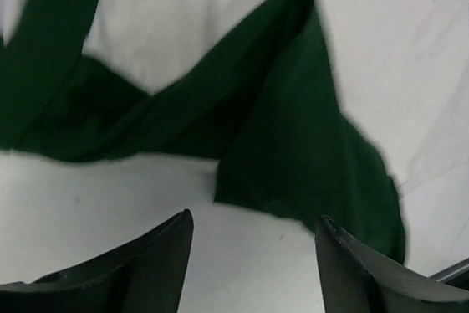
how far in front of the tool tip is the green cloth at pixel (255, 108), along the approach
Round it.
About 7 centimetres.

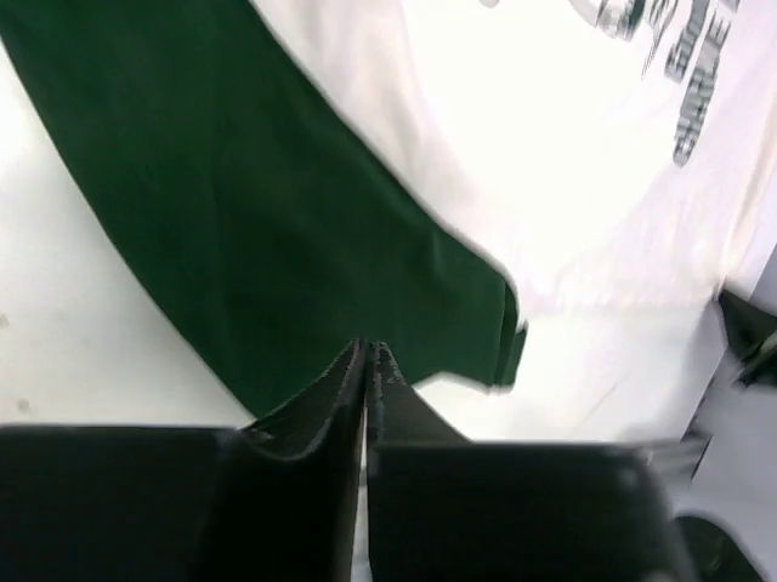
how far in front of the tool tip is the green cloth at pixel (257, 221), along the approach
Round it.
About 8 centimetres.

